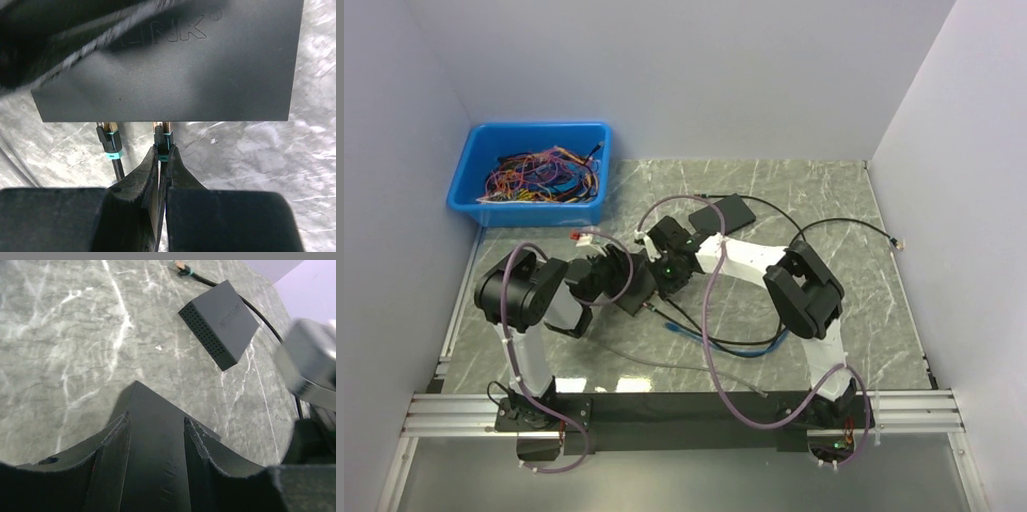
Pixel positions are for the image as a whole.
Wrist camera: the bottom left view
| closer to viewer the switch located at 147,403 vs the spot at 272,384 | the switch located at 147,403 |
| deeper object, the spot at 320,435 vs the loose plug located at 181,268 | the loose plug located at 181,268 |
| the spot at 173,261 distance from viewpoint | 35cm |
